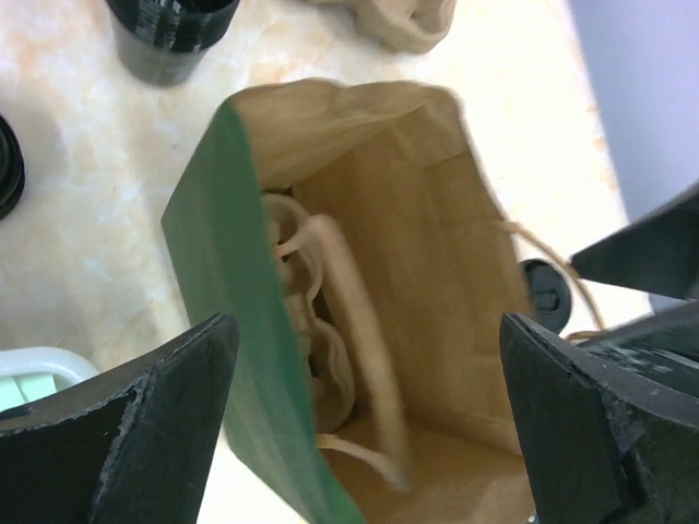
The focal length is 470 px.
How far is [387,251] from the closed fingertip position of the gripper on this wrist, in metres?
0.182

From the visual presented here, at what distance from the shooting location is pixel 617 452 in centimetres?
7.7

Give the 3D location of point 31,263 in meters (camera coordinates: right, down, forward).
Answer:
(-0.244, 0.001, 0.369)

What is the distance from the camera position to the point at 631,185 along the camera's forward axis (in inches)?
29.76

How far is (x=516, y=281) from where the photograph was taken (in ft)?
0.809

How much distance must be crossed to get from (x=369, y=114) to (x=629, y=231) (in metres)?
0.150

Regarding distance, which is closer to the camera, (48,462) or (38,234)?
(48,462)

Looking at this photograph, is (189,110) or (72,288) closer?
(72,288)

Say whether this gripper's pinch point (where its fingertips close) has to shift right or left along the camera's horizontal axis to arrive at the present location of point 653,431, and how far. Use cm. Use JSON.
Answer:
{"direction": "right", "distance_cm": 3.9}

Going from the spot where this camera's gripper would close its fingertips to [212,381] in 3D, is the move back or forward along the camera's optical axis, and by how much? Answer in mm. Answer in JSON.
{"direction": "back", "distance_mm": 24}

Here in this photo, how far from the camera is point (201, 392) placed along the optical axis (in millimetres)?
118

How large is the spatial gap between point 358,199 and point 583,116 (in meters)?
0.550

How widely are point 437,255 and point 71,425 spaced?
0.240 meters

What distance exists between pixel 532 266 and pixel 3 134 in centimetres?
46.5

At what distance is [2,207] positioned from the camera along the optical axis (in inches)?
13.02

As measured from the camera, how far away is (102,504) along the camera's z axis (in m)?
0.075

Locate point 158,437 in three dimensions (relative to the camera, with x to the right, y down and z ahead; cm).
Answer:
(-3.8, 3.5, 9.4)

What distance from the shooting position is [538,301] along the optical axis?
48.3 centimetres

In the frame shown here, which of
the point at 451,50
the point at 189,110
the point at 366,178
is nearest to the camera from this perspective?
the point at 366,178

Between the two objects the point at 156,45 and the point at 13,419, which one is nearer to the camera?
the point at 13,419

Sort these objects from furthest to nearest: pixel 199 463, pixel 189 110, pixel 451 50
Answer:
pixel 451 50, pixel 189 110, pixel 199 463

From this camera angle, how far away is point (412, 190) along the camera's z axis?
0.288 m

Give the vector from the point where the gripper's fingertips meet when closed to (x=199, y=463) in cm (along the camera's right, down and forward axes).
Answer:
(-4.2, 3.0, -3.3)

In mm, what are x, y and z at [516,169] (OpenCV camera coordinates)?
(226, -125, 629)

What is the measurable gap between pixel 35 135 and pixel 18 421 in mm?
392

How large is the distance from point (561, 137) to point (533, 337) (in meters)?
0.658

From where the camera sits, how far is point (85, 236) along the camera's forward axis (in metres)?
0.388
